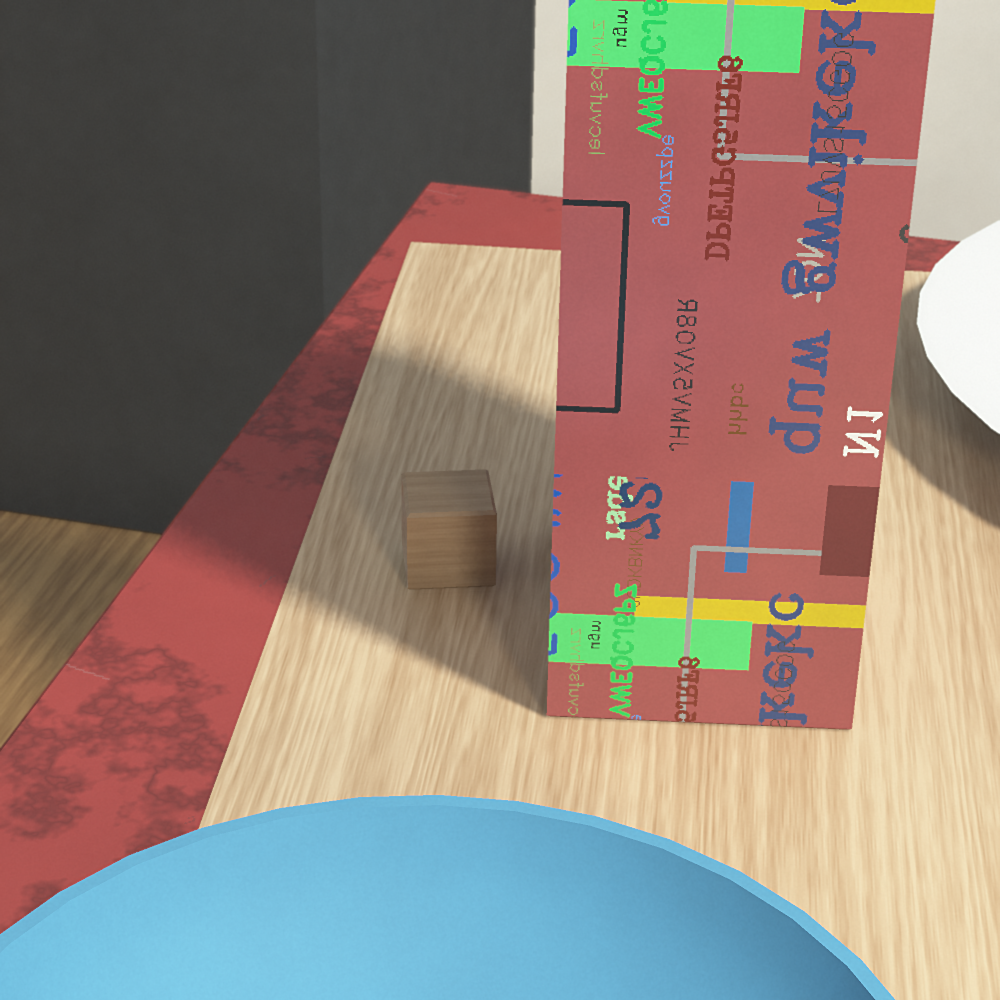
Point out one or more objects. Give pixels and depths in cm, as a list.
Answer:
- cube (448, 529): 52.6 cm

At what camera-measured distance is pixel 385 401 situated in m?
0.62

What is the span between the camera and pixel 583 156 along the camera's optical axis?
1.389 ft

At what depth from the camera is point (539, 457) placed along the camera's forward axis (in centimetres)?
59.1

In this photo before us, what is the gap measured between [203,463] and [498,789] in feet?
4.38

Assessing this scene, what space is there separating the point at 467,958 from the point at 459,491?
6.21 inches

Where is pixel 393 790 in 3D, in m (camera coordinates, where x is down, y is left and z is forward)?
(0.061, 0.022, 0.466)

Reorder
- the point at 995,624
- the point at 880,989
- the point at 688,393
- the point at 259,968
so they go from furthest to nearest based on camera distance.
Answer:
the point at 995,624
the point at 688,393
the point at 259,968
the point at 880,989

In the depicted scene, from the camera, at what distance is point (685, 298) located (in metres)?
0.44

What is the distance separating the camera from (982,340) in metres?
0.62

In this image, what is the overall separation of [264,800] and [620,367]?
0.12 meters

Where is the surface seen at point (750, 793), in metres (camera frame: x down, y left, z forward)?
(0.061, -0.052, 0.467)

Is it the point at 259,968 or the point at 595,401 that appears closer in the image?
the point at 259,968

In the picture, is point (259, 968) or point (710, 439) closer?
point (259, 968)

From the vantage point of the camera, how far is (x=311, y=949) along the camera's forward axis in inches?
15.64

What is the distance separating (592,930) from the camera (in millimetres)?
396

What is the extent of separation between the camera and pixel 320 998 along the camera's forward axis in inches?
15.52

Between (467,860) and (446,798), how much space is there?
12mm
